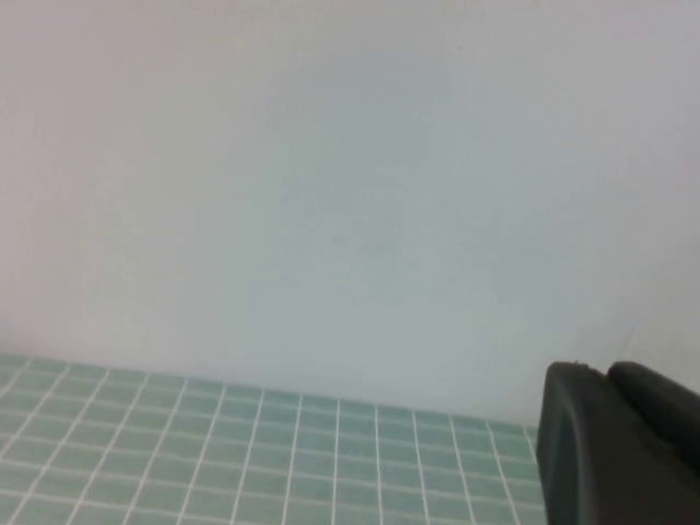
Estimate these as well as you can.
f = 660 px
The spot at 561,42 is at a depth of 0.586 metres.
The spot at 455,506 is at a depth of 0.639 metres.
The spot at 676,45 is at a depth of 0.592 metres.
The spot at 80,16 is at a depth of 0.588 metres.
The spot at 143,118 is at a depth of 0.628 metres.
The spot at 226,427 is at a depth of 0.707 metres.
